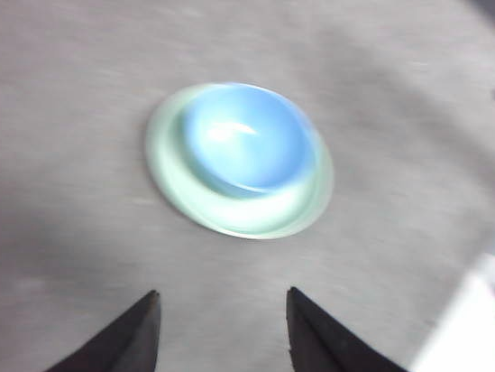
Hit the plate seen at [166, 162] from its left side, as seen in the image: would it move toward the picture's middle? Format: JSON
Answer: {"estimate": "yes"}
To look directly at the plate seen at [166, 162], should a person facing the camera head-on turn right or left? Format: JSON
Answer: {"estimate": "right"}
